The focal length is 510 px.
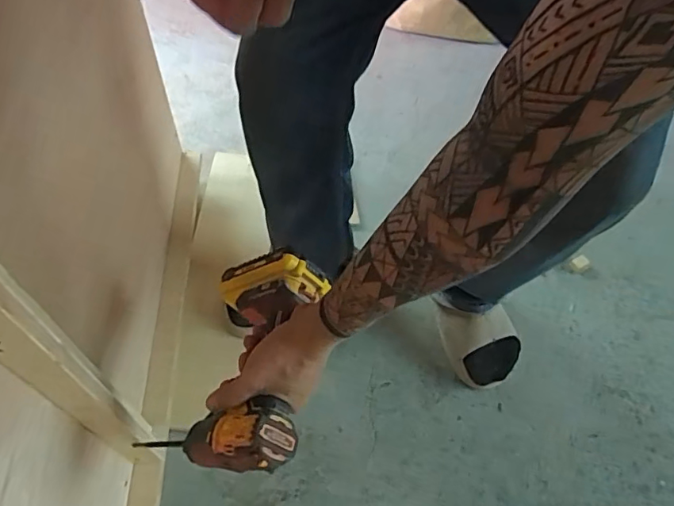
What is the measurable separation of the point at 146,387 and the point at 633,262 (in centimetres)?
93.8

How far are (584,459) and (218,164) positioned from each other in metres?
0.90

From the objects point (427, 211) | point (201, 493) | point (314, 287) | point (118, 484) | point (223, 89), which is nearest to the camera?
point (427, 211)

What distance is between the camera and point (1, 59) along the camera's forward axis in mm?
411

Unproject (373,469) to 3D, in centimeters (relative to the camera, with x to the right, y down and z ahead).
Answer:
(5.9, 34.8, 82.7)

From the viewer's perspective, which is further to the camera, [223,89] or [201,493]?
[223,89]

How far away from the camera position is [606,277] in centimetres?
102.9

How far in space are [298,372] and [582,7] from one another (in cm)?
37.2

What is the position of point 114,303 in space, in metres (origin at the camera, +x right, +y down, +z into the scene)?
(-0.282, 0.064, 0.654)

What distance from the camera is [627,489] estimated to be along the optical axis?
32.14 inches

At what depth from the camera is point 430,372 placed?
90.3cm

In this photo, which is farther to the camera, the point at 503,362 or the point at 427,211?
the point at 503,362

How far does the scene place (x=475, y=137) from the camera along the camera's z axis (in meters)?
0.35

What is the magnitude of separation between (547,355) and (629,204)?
0.47 meters

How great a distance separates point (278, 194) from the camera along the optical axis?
0.72 metres

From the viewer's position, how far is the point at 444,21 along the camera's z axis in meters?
1.35

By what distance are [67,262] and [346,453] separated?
20.78 inches

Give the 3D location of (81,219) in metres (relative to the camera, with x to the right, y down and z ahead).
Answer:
(-0.281, -0.037, 0.565)

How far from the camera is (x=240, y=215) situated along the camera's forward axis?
1.09 m

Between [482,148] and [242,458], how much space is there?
0.34 m

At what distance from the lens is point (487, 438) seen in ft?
2.81

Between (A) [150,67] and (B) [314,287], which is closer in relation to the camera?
(B) [314,287]

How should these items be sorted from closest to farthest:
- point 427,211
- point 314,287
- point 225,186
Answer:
point 427,211 → point 314,287 → point 225,186
